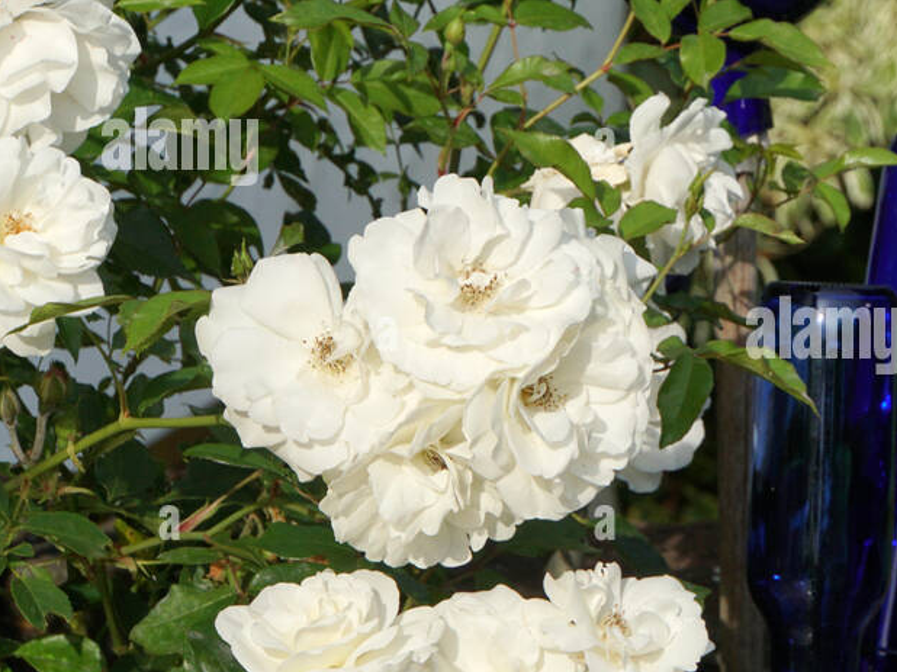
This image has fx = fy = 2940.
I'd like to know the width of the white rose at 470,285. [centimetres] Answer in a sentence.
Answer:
The breadth of the white rose at 470,285 is about 8.0 cm.
